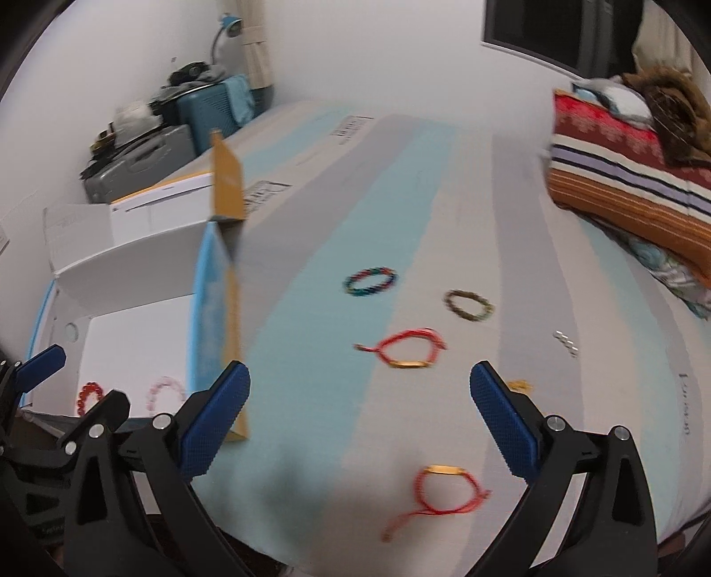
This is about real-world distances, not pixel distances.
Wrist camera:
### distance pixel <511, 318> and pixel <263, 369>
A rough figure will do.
343 mm

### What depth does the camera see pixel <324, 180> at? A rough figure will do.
631 mm

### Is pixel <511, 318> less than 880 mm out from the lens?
yes

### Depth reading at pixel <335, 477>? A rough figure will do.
223 mm

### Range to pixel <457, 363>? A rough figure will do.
308 mm

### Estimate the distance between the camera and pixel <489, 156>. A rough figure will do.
780 mm

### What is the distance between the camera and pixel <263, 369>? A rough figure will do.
298 mm

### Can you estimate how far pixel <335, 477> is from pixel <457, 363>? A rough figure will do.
191 mm

